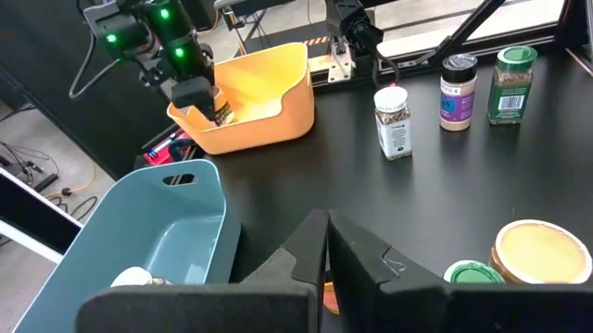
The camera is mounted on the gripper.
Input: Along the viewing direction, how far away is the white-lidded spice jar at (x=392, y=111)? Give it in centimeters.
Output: 41.5 cm.
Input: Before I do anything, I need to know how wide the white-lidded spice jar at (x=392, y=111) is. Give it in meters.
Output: Somewhere near 0.045 m.
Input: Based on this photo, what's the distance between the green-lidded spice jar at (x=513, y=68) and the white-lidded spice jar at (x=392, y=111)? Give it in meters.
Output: roughly 0.169 m
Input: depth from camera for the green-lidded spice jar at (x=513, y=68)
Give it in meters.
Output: The camera is 0.398 m from the green-lidded spice jar at (x=513, y=68).
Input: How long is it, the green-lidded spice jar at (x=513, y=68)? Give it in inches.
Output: That's around 4.4 in.
